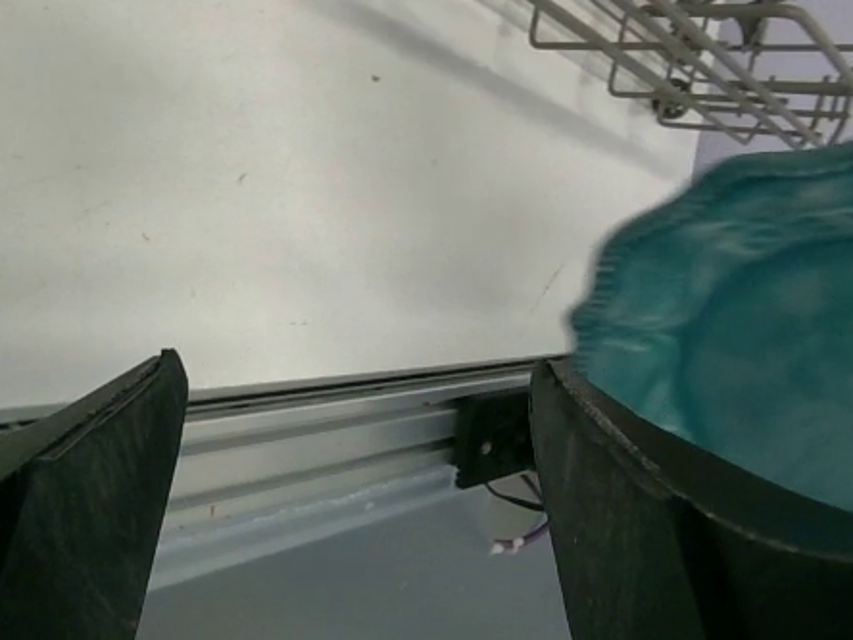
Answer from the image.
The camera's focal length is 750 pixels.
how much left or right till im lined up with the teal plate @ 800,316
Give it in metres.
The side-to-side move that centers the gripper on the teal plate @ 800,316 is 0.130 m right.

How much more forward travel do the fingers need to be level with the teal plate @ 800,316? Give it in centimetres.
For the fingertips to be even with the teal plate @ 800,316, the arm must advance 5.6 cm.

